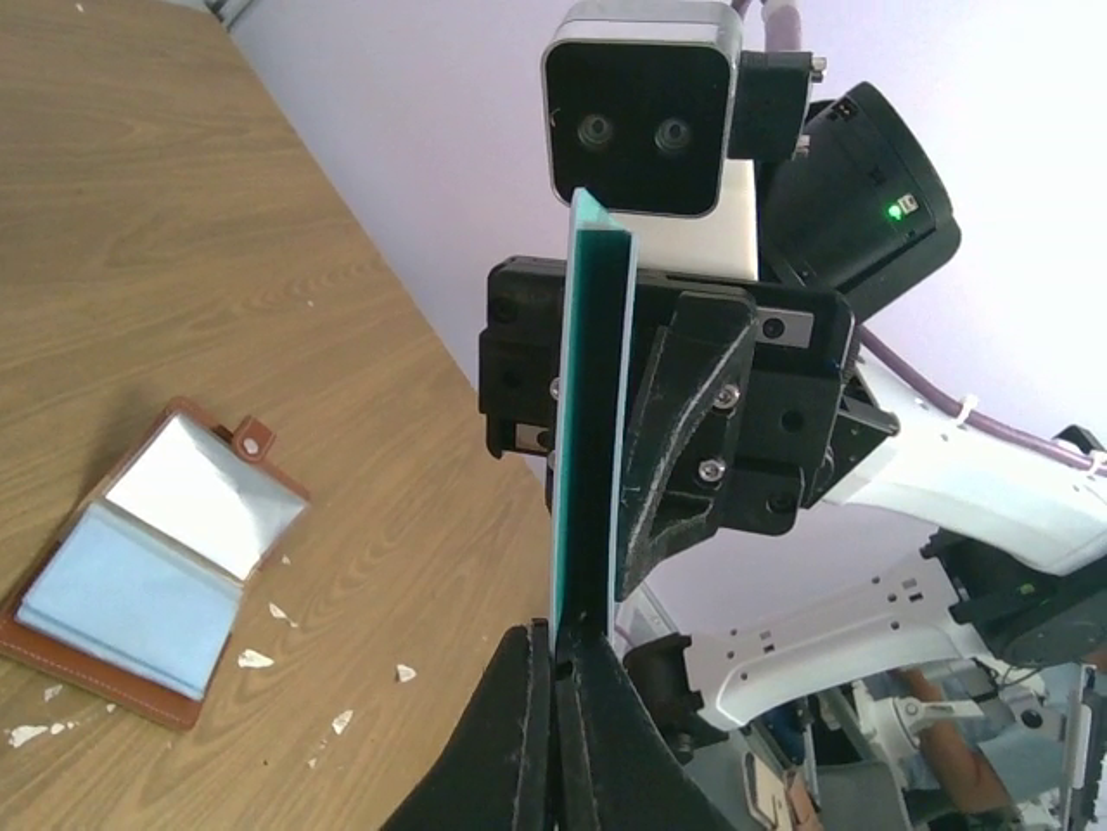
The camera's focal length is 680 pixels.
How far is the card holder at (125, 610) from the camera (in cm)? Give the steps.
Actual span: about 15.1 cm
Opposite edges: (86, 687), (221, 426)
Span in the image = sqrt((221 - 86)^2 + (687 - 426)^2) = 294 px
Depth = focal length * actual span / span in the image = 680 * 15.1 / 294 = 34.9 cm
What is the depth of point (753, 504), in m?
0.192
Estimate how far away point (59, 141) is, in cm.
45.1
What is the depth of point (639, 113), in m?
0.152
